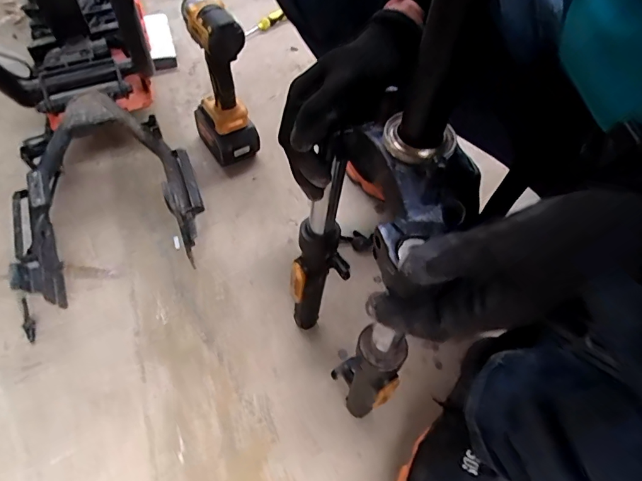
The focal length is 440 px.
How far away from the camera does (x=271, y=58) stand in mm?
996

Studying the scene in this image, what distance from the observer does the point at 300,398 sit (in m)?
0.576

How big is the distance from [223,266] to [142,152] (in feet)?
0.953

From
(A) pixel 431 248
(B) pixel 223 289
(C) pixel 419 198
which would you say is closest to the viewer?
(A) pixel 431 248

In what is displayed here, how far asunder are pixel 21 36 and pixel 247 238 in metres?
0.806

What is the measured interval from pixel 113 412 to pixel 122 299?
0.162 metres

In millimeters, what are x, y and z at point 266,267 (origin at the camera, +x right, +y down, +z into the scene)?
(-88, 43, 687)

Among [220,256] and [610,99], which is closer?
[610,99]

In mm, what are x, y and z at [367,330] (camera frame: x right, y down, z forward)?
(40, 81, 401)

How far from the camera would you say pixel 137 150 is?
792mm

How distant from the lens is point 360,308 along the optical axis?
662 millimetres

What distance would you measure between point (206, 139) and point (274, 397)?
18.88 inches

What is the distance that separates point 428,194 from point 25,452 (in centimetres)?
55.4

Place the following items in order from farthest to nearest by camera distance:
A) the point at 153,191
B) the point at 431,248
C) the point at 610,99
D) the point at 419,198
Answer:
the point at 153,191 → the point at 610,99 → the point at 419,198 → the point at 431,248

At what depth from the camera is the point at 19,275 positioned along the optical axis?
0.508 metres

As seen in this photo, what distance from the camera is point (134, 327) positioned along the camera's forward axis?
0.604 m

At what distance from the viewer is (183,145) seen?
2.729 feet

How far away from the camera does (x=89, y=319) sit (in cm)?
60.8

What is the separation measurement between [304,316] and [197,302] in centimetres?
16.7

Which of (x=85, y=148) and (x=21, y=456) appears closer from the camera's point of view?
(x=21, y=456)

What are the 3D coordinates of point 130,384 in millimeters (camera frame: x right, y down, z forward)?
(-248, 186, 555)

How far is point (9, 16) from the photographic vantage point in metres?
1.026

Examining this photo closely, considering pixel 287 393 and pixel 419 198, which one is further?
pixel 287 393
